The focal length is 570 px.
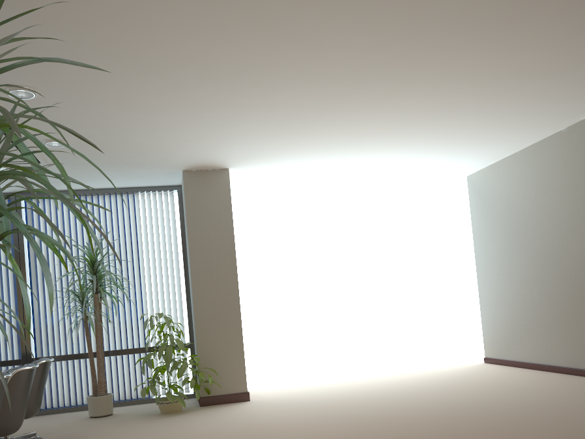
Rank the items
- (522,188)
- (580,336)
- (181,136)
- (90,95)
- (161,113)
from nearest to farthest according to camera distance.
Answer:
(90,95)
(161,113)
(181,136)
(580,336)
(522,188)

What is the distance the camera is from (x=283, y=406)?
6.54m

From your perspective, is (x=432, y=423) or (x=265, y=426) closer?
(x=432, y=423)

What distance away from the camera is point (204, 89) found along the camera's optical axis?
5.00m

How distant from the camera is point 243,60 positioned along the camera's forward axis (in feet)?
14.9

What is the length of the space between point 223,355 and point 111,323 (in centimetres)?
182

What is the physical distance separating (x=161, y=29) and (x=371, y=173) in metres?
5.24

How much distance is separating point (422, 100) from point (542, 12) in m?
1.66

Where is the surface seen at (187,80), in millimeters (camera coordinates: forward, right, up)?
(4796, -852, 1111)

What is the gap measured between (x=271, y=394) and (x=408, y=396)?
6.49 feet

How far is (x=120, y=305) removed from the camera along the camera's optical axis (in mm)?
8003

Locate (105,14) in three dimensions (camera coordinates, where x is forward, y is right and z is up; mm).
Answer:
(3704, -1154, 1257)

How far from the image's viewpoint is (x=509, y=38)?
4.61 m

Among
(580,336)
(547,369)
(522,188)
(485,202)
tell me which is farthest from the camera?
(485,202)

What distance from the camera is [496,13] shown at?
4.19 metres

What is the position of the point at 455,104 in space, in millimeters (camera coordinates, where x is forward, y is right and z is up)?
(5981, 1634, 1147)

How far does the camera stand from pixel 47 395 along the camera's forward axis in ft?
24.9

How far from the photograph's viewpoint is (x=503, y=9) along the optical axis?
414cm

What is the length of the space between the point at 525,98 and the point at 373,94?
1.67 meters

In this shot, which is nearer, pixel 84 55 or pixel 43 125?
pixel 84 55

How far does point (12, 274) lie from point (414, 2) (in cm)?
636

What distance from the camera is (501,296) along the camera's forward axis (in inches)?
340

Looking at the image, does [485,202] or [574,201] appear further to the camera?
[485,202]
